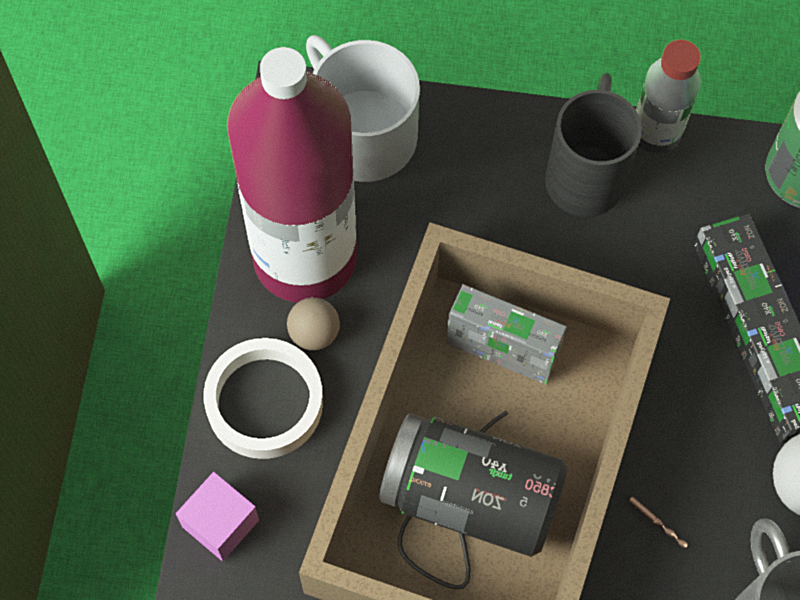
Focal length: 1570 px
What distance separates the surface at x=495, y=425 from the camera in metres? 1.27 meters.
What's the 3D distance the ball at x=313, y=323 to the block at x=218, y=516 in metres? 0.17 meters.
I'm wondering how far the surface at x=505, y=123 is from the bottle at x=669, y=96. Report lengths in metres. 0.16 meters.
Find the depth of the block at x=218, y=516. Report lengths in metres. 1.20 meters.
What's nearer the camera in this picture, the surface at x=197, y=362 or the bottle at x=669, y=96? The bottle at x=669, y=96.
